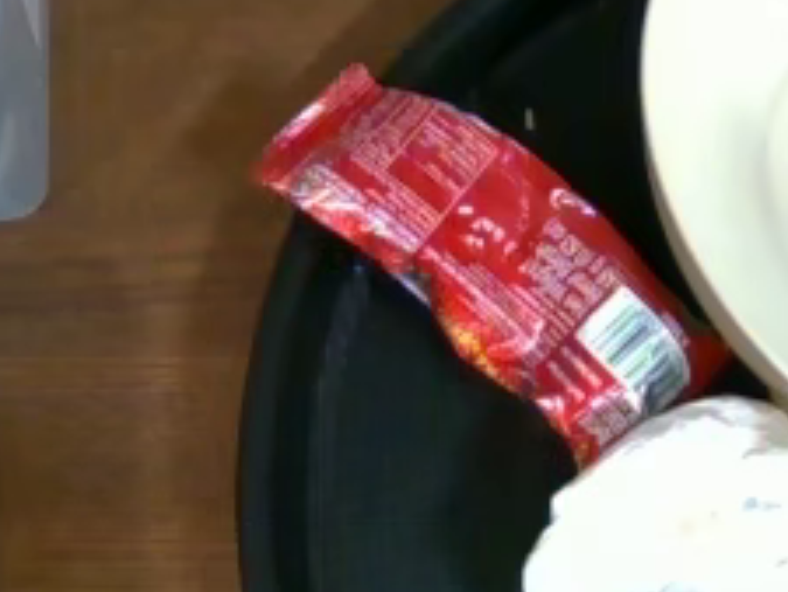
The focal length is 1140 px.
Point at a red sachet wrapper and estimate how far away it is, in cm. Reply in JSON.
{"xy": [562, 320], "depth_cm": 27.2}
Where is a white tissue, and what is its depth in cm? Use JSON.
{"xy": [702, 558], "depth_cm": 24.8}
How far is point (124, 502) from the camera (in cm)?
29.2
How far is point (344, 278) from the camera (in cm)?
29.5
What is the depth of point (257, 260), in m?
0.311
